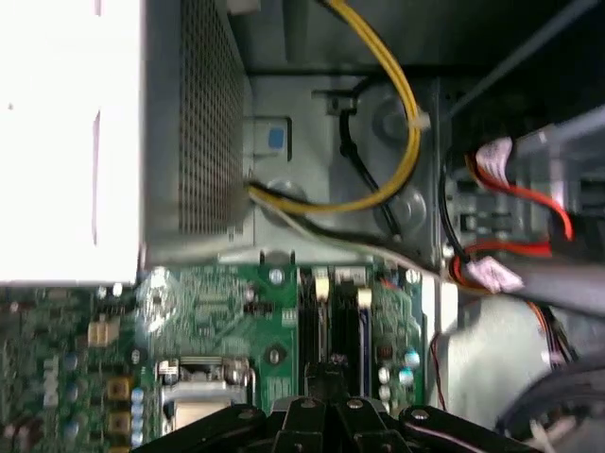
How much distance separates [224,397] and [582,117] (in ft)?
0.639

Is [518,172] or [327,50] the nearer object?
[518,172]

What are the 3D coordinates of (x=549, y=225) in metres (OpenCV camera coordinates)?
(0.093, -0.002, 0.140)

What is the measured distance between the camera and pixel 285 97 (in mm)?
216

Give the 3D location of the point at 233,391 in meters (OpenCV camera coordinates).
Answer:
(-0.036, 0.085, 0.197)

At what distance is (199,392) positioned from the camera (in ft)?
0.646

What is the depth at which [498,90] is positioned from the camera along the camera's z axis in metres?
0.159

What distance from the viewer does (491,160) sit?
14.7 cm

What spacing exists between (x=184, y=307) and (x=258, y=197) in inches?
2.85

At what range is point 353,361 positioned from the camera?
19.1cm

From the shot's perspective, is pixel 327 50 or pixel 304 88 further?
pixel 304 88

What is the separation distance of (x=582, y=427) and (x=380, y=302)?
9.6 centimetres

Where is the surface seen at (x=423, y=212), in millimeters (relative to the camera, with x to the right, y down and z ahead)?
(70, -11, 214)

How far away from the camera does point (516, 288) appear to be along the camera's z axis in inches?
5.26

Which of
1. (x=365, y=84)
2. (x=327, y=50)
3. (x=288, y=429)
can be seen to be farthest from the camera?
(x=365, y=84)

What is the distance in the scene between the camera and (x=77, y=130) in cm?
6.1

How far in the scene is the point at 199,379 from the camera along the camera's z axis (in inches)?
7.79

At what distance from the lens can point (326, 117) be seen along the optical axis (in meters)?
0.216

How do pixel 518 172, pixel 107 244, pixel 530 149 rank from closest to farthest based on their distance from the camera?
pixel 107 244 → pixel 530 149 → pixel 518 172

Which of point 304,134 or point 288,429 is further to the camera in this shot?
point 304,134

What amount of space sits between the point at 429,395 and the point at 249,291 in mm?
118

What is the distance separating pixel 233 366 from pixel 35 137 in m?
0.165

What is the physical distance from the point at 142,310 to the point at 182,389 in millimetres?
48
